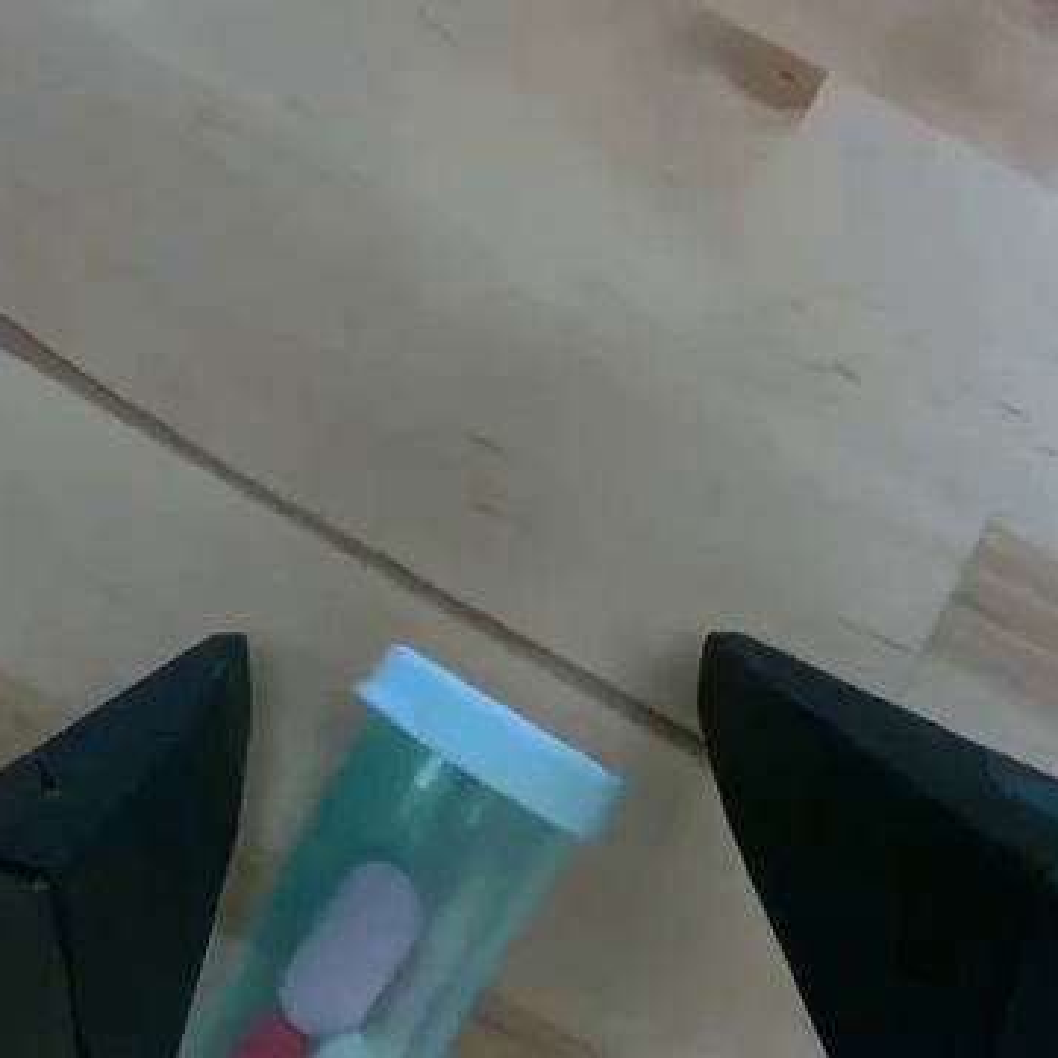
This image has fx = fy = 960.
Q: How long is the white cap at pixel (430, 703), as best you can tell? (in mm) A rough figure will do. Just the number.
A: 32
